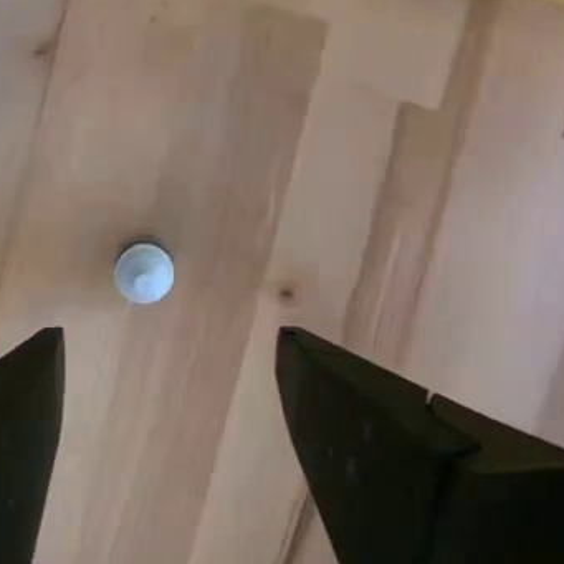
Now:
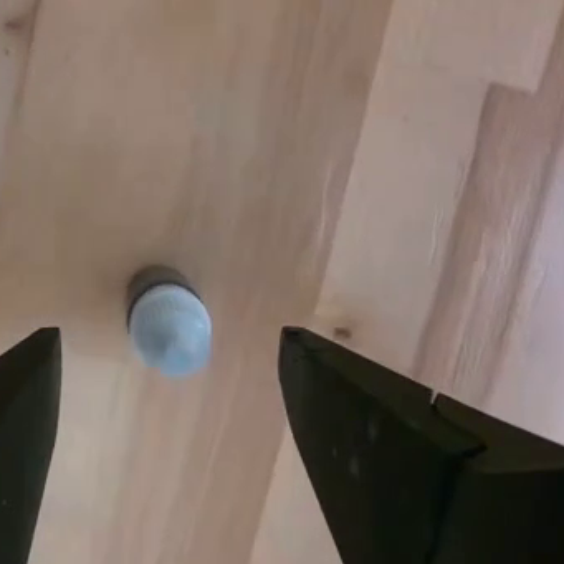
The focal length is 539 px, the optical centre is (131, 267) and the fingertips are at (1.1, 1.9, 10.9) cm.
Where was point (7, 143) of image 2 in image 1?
[32, 139]
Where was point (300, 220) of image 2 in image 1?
[253, 203]
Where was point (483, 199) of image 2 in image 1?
[398, 191]
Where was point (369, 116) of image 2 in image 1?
[308, 124]
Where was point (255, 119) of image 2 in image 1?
[219, 124]
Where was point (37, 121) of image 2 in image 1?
[54, 123]
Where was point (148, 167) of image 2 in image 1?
[136, 158]
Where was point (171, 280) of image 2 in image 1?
[149, 241]
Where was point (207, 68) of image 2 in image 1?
[184, 86]
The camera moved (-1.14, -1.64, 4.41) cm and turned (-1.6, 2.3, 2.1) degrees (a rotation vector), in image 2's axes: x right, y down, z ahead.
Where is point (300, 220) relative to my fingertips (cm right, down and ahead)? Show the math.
In image 1: (253, 203)
Lens distortion: small
Without the rotation = (253, 203) rotated by (1.6, -2.3, -2.1) degrees = (228, 184)
Disparity in x = 228 − 300 = -72 px
Pixels from centre = 228 − 131 = 97 px
Depth = (focal length × move right − pixels from centre × move ahead) / disparity = (539 × (-1.14) − 97 × 4.41) / (-72) = (-614.46 − 427.77) / (-72) = -1042.23 / (-72) = 14.5 cm
Right of the camera = (x − centre x) × depth / focal length = (300 − 131) × 14.5 / 539 = 4.5 cm
Down from the camera = (y − centre y) × depth / focal length = (220 − 267) × 14.5 / 539 = -1.3 cm
Offset = (right, down, depth) − fingertips = (4.5, -1.3, 14.5) − (1.1, 1.9, 10.9) = (3.4, -3.2, 3.6) cm
Between the fingers? no
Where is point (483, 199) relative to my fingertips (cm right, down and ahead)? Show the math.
In image 1: (398, 191)
Lens distortion: small
Without the rotation = (398, 191) rotated by (1.6, -2.3, -2.1) degrees = (370, 168)
Disparity in x = 370 − 483 = -113 px
Pixels from centre = 370 − 131 = 239 px
Depth = (focal length × move right − pixels from centre × move ahead) / disparity = (539 × (-1.14) − 239 × 4.41) / (-113) = (-614.46 − 1053.99) / (-113) = -1668.45 / (-113) = 14.8 cm
Right of the camera = (x − centre x) × depth / focal length = (483 − 131) × 14.8 / 539 = 9.7 cm
Down from the camera = (y − centre y) × depth / focal length = (199 − 267) × 14.8 / 539 = -1.9 cm
Offset = (right, down, depth) − fingertips = (9.7, -1.9, 14.8) − (1.1, 1.9, 10.9) = (8.6, -3.8, 3.9) cm
Between the fingers? no
